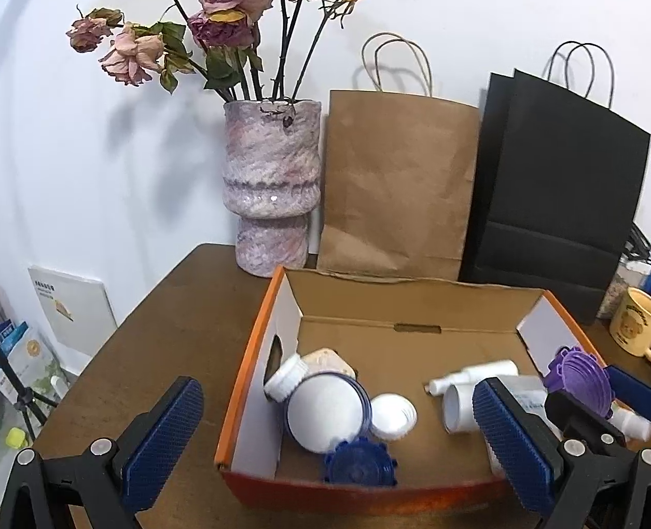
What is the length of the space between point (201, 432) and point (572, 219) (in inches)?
19.26

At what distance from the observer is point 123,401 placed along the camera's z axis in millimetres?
238

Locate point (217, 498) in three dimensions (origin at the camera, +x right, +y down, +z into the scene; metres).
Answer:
(-0.081, 0.166, 0.176)

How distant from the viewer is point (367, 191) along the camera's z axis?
41.9cm

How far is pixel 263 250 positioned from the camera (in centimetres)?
42.4

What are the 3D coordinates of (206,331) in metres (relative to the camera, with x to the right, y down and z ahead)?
(-0.135, 0.074, 0.338)

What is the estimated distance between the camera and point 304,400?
0.740 ft

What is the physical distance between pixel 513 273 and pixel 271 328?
0.324 m

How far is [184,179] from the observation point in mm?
511

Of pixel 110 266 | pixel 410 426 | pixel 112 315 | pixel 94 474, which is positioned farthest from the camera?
pixel 112 315

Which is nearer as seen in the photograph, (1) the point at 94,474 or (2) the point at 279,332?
(1) the point at 94,474

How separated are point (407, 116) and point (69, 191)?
0.724 m

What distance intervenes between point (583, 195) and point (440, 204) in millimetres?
206

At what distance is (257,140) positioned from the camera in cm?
34.1

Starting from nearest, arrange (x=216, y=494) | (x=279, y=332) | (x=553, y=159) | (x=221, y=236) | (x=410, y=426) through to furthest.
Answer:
(x=216, y=494) < (x=410, y=426) < (x=279, y=332) < (x=553, y=159) < (x=221, y=236)

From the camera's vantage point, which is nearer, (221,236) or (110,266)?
(221,236)

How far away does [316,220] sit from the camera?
492mm

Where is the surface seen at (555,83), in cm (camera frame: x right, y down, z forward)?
(34.8, -28.8, 33.7)

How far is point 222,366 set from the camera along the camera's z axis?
295mm

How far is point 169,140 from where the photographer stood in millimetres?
482

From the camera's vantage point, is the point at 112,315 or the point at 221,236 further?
the point at 112,315

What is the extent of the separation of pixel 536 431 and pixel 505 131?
13.91 inches

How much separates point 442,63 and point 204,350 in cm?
48.0
